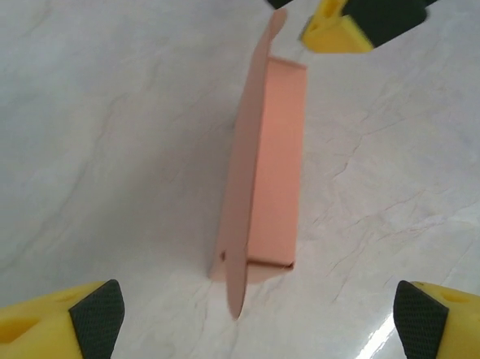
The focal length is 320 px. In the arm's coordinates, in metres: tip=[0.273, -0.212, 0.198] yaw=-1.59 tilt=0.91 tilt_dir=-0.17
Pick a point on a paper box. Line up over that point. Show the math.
Paper box: pixel (259, 215)
Where the gripper would land: (216, 317)
Offset right in the image ≈ 0.015 m
Offset up in the image ≈ 0.051 m
Image right, in the arm's axes = (cos(yaw), sin(yaw)) = (cos(-1.59), sin(-1.59)) = (-0.019, -1.000)
Image up, in the arm's axes = (-sin(yaw), cos(yaw)) = (1.000, -0.019)
Move = offset right * image right + offset up * image up = 0.015 * (-0.019, -1.000) + 0.051 * (1.000, -0.019) = (0.051, -0.016) m
Goal = tip + move = (0.273, -0.212) + (0.051, -0.016) = (0.324, -0.228) m
Length of the move = sqrt(0.051^2 + (-0.016)^2) = 0.053 m
Lined up before moving (within 0.02 m)? 0.053 >= 0.02, so no
